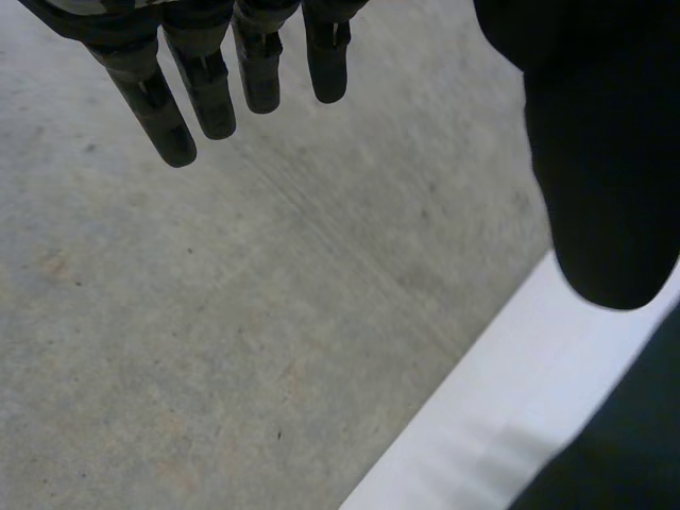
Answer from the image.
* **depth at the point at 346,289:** 19.6in
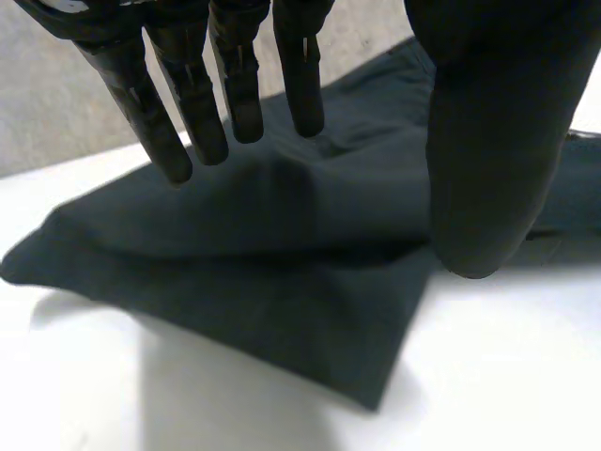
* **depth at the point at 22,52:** 21.0in
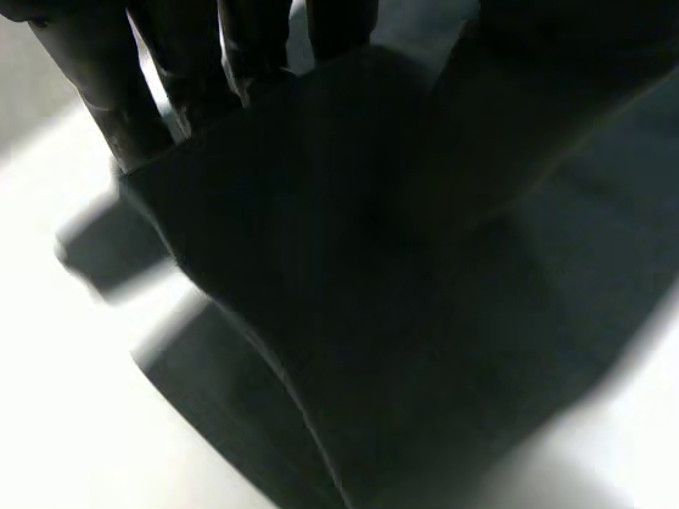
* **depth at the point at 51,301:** 15.3in
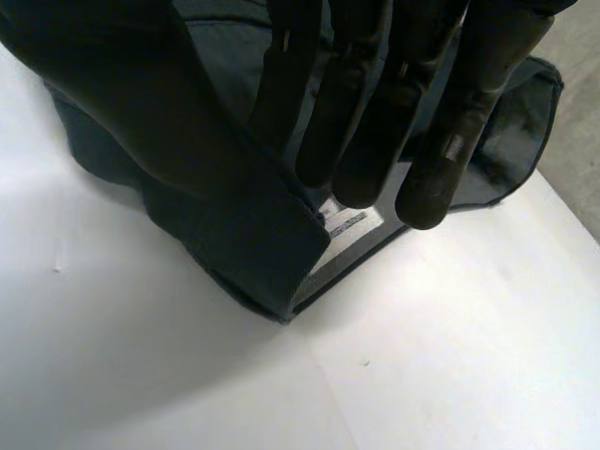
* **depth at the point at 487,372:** 8.0in
